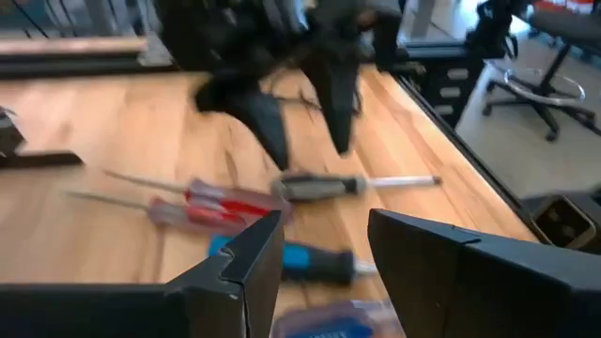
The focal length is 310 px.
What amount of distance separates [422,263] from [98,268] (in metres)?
0.29

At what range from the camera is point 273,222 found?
9.1 cm

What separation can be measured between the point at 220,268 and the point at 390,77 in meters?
0.57

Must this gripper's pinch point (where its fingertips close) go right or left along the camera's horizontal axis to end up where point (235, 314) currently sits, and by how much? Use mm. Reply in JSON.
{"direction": "left", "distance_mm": 22}

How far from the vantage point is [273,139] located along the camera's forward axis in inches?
10.39

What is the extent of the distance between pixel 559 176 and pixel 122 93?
2.01 metres

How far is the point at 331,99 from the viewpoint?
0.21m

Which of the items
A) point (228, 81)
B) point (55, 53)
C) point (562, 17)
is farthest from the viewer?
point (562, 17)

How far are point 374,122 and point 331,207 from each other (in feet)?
0.60

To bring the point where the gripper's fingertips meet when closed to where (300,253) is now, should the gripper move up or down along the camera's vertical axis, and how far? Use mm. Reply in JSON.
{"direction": "down", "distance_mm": 46}

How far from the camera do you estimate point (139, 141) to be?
0.39 m

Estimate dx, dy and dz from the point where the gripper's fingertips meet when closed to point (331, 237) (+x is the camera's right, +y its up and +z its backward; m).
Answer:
(0.017, -0.044, -0.188)

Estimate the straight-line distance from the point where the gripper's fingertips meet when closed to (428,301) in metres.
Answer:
0.04

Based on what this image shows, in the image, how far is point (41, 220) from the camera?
0.30 m

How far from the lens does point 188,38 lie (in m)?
0.18

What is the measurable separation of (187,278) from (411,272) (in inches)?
2.13

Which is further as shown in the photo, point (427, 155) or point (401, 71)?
point (401, 71)

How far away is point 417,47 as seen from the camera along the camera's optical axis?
24.86 inches

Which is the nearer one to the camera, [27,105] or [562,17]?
[27,105]

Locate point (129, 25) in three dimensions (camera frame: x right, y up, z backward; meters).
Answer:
(-1.240, 1.043, -2.146)

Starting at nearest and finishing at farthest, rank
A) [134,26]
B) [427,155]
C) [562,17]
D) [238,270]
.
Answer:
1. [238,270]
2. [427,155]
3. [562,17]
4. [134,26]

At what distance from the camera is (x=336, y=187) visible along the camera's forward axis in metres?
0.32

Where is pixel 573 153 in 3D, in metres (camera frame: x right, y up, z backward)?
(1.579, 0.108, -1.758)

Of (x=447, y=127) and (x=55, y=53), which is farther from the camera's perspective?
(x=55, y=53)

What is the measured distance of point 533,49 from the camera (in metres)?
2.77

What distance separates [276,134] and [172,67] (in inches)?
14.41

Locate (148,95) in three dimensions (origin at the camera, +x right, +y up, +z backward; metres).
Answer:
(-0.245, 0.122, -0.479)
